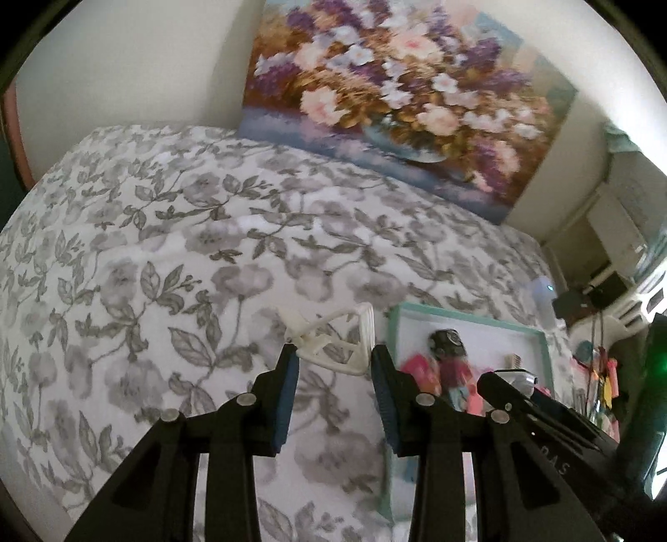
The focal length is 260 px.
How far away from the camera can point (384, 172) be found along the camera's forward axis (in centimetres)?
44.7

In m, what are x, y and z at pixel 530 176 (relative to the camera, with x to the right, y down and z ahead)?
(0.412, -0.228, 0.377)

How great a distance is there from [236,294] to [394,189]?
1.081 feet

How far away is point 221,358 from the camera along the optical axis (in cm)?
22.3

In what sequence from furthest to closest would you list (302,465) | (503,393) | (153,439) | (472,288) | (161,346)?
1. (472,288)
2. (161,346)
3. (302,465)
4. (503,393)
5. (153,439)

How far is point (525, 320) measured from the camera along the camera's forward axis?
0.357 metres

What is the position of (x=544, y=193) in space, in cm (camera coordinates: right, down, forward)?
(53.5, -23.5, 45.0)

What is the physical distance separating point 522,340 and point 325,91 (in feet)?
1.733

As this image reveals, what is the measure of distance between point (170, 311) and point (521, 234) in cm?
72.5

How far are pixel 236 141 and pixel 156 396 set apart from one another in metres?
0.438

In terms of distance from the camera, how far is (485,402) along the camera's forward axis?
24.9cm

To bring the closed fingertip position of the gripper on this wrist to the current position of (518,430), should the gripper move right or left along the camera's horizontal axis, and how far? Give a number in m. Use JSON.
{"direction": "right", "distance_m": 0.057}

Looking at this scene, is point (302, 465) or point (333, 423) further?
point (333, 423)

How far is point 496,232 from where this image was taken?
1.532ft

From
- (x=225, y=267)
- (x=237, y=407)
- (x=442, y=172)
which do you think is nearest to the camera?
(x=237, y=407)

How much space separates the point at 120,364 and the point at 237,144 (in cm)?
40.9

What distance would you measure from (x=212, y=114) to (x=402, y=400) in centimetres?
62.2

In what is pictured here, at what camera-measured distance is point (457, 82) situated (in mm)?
289

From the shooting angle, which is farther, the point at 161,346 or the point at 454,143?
the point at 454,143

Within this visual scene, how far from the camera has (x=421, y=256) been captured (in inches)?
14.10

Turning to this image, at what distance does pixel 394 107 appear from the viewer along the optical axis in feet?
1.147

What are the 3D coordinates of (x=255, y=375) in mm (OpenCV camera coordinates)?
(-73, 84, 224)

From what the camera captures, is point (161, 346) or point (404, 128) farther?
point (404, 128)

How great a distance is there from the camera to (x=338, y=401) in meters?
0.230

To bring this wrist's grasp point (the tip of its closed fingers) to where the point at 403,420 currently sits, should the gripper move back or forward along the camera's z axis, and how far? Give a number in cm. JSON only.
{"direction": "back", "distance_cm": 6.0}

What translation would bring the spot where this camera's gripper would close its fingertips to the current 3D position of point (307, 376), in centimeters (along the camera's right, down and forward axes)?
(-2.4, 5.2, 10.6)

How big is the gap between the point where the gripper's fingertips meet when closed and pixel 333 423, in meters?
0.129
